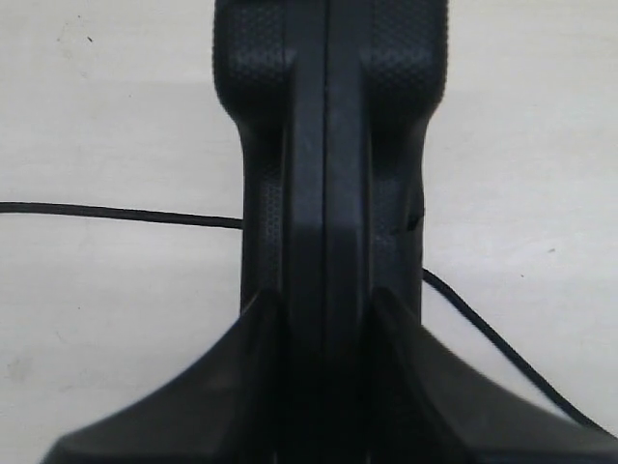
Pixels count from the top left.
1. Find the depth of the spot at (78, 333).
I'd say 32.8 cm.
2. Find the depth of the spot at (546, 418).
I'd say 6.3 cm.
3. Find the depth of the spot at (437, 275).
I'd say 32.8 cm.
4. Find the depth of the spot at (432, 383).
I'd say 7.4 cm.
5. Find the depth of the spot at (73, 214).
I'd say 34.1 cm.
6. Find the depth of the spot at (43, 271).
I'd say 33.6 cm.
